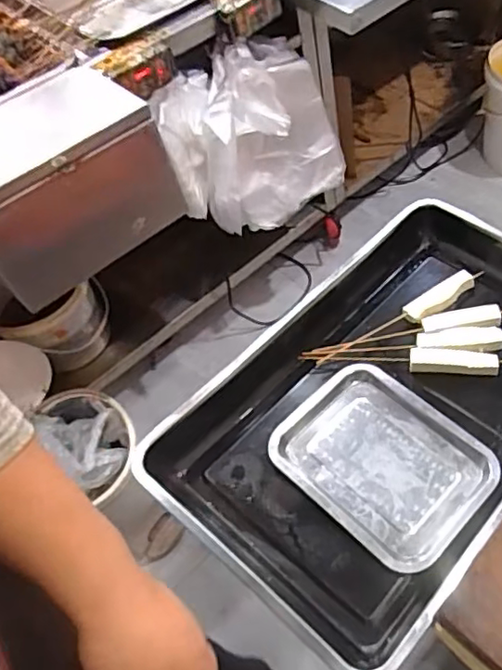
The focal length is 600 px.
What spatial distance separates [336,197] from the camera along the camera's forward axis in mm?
1845

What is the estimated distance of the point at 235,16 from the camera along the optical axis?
1.172 meters

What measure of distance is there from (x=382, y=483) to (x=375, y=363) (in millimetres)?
178

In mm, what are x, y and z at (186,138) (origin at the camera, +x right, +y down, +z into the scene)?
(-108, -374, 1220)

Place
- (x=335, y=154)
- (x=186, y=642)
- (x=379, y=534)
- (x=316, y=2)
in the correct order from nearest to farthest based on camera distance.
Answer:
(x=186, y=642) < (x=379, y=534) < (x=316, y=2) < (x=335, y=154)

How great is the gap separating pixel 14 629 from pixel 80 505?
146 millimetres

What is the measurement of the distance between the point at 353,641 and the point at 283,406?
1.054 feet

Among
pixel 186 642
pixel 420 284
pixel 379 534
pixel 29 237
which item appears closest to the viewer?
pixel 186 642

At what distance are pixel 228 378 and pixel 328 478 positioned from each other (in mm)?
187

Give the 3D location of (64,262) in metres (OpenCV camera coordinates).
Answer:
(-0.281, -0.114, 1.056)

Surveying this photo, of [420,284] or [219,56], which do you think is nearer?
[420,284]

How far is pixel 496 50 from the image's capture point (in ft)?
6.000

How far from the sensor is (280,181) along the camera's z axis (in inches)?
55.76

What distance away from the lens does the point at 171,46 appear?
1.155 m

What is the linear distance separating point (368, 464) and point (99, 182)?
604mm

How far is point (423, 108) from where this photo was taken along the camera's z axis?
1937 mm

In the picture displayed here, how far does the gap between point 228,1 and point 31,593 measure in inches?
41.58

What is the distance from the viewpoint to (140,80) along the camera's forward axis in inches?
43.65

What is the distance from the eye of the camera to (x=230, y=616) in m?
1.318

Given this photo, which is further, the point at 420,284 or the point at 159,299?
the point at 159,299

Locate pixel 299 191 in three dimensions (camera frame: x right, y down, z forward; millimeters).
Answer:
(129, -340, 1449)

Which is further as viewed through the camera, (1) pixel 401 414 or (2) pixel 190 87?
(2) pixel 190 87

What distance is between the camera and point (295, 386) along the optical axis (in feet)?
2.796
